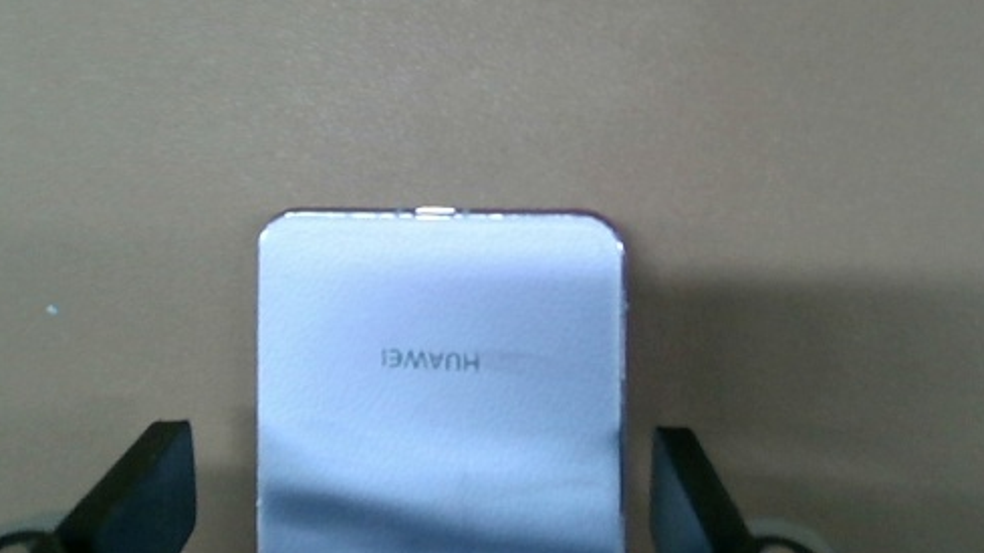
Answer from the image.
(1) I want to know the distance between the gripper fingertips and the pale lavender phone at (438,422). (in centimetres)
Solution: 1.6 centimetres
